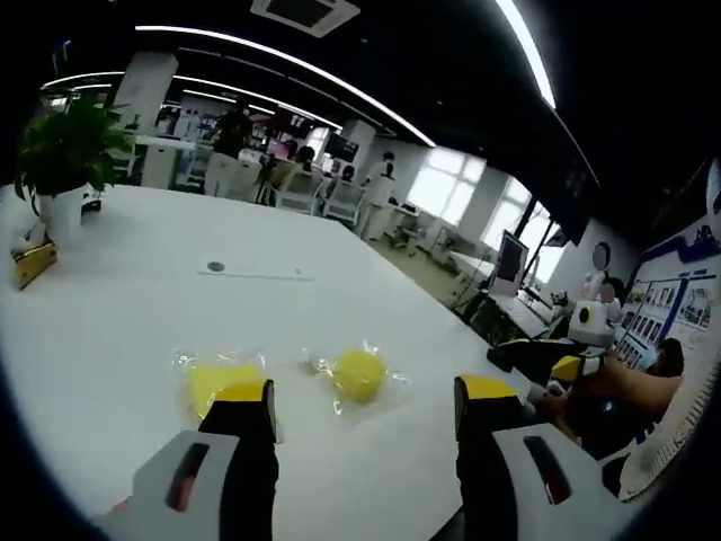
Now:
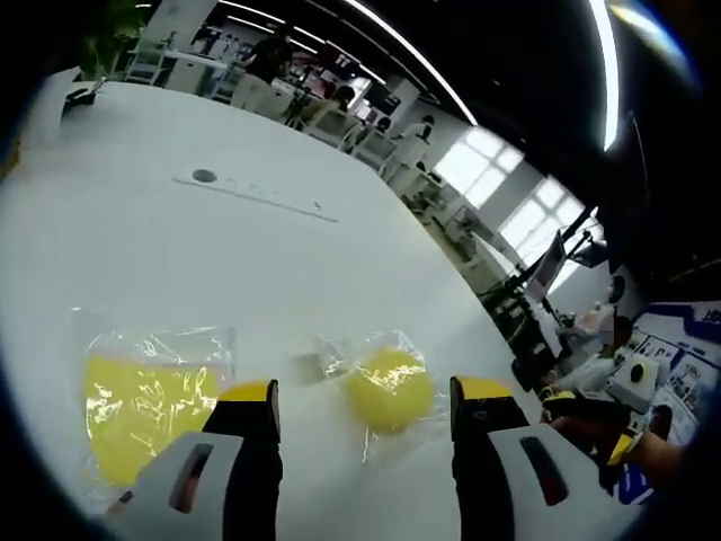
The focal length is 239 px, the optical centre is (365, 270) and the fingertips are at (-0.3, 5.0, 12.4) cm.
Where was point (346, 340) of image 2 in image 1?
[329, 351]
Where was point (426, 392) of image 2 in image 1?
[383, 372]
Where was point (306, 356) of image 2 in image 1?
[304, 362]
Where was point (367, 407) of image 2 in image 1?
[344, 384]
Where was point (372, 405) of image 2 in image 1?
[348, 385]
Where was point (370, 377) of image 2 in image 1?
[344, 367]
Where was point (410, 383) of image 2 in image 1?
[370, 368]
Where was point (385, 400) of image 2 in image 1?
[357, 381]
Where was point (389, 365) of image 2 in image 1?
[354, 358]
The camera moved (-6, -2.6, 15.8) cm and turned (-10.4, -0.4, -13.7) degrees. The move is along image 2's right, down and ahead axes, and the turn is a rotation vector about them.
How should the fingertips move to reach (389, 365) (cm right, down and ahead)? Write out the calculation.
Same point in image 1: (354, 358)
Lens distortion: small
With the camera's turn undone = (354, 358) rotated by (10.4, 0.4, 13.7) degrees = (342, 307)
Disparity in y = 307 - 365 = -58 px
Pixels from centre = 307 - 270 = 37 px
Depth = (focal length · move down - pixels from centre · move ahead) / disparity = (239 · (-2.6) - 37 · 15.8) / (-58) = (-621.4 - 584.6) / (-58) = -1206 / (-58) = 20.8 cm
Right of the camera ≈ 2.2 cm
Down from the camera ≈ 8.8 cm
Offset = (right, down, depth) - fingertips = (2.2, 8.8, 20.8) - (-0.3, 5.0, 12.4) = (2.5, 3.8, 8.4) cm
Would the fingertips close on that exact spot? no
